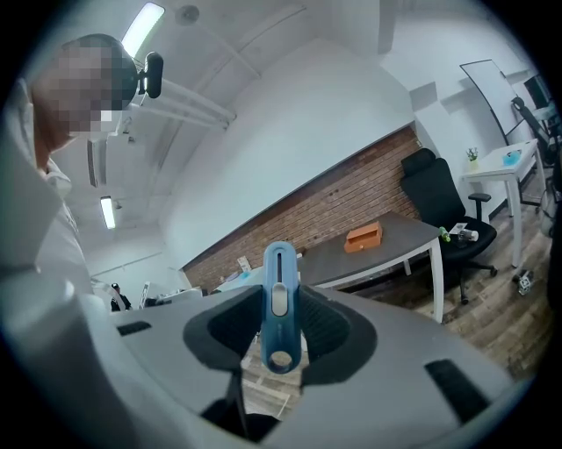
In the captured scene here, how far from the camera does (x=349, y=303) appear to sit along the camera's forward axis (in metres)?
0.070

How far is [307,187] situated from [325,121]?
27.63 inches

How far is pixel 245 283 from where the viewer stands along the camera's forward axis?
1.464m

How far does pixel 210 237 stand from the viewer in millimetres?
2103

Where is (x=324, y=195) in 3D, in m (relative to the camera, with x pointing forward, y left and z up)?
(1.350, -0.462, 0.288)

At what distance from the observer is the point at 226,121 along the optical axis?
1.504 meters

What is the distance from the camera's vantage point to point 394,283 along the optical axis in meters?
1.098

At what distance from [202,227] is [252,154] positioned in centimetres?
155.8

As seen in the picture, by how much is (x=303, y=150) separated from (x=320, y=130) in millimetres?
261

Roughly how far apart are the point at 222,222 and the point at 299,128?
5.262ft

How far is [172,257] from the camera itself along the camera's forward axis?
3196 millimetres

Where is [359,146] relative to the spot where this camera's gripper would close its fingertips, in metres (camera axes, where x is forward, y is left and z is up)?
(0.895, -0.720, 0.737)

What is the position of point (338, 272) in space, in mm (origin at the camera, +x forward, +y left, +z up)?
(698, -331, -289)

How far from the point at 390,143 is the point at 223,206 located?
2.153 metres

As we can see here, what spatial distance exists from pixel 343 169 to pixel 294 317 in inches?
55.83

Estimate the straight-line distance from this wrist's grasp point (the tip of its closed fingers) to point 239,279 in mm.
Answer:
1843

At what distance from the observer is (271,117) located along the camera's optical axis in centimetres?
127.7

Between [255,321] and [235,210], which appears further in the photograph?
[235,210]

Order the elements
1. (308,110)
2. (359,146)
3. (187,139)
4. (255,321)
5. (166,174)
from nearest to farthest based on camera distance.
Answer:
1. (255,321)
2. (359,146)
3. (308,110)
4. (187,139)
5. (166,174)

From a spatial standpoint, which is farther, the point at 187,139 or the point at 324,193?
the point at 187,139

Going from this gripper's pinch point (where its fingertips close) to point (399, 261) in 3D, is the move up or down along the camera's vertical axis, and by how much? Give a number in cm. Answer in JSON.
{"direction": "down", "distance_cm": 14.4}

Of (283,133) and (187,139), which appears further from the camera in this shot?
(187,139)

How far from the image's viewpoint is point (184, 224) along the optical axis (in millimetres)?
2446

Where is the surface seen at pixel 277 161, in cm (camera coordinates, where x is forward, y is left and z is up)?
(136.0, 4.2, 65.6)

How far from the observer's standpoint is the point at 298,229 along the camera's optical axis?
5.104ft

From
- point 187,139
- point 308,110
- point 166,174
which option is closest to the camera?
point 308,110

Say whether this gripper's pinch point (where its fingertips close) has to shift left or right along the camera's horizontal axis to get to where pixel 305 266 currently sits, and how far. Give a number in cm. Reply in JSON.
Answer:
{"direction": "right", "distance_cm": 21.1}
